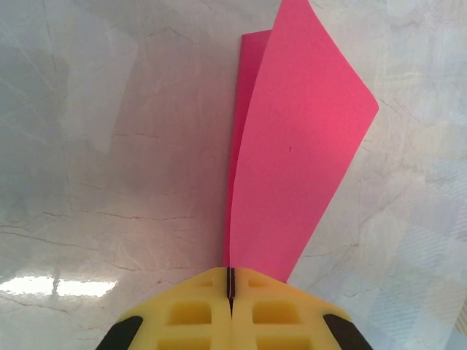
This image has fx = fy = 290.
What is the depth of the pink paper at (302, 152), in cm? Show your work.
Actual size ≈ 15.4 cm
Endpoints: (291, 271), (315, 15)
Size in the image = √((315 - 291)² + (271 - 15)²) = 257 px
Depth = focal length · actual size / size in the image = 290 · 15.4 / 257 = 17.4 cm
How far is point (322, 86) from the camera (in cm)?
16.6
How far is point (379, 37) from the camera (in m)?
0.186
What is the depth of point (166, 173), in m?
0.123
